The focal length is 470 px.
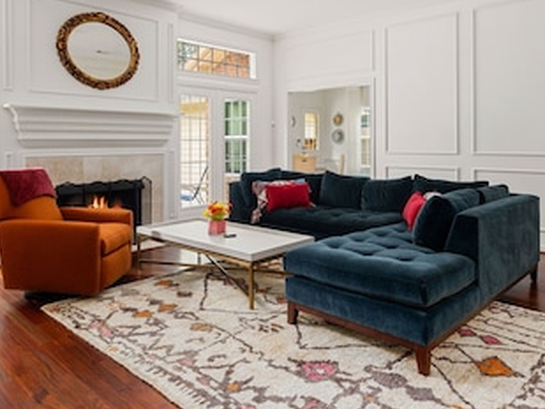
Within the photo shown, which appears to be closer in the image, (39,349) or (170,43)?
(39,349)

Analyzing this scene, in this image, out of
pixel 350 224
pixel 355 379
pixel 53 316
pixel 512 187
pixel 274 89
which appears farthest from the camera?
pixel 274 89

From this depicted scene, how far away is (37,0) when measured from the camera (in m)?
4.23

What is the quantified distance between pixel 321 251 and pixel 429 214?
0.69 m

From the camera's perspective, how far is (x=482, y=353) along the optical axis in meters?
2.69

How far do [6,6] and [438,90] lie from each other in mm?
4603

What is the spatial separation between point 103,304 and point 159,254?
55.8 inches

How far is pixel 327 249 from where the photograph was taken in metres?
2.87

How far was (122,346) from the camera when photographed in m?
2.68

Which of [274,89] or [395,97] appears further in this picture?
[274,89]

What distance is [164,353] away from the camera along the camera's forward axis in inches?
103

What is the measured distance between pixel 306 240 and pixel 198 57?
357 centimetres

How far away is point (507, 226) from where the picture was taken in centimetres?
316

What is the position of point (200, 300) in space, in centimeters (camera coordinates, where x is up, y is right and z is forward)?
(-65, -52, 341)

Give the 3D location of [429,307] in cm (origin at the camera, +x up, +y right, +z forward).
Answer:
(-48, 75, 243)

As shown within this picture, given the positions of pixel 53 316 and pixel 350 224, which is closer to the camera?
pixel 53 316

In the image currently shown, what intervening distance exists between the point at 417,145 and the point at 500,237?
110 inches

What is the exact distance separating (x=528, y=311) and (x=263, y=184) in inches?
100

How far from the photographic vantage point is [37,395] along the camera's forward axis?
7.17ft

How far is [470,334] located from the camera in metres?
2.93

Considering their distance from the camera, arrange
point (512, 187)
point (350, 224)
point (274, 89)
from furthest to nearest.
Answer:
point (274, 89)
point (512, 187)
point (350, 224)

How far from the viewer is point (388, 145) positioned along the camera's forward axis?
594cm

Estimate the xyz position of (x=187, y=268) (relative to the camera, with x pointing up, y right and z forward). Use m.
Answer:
(-0.53, -0.75, 4.15)
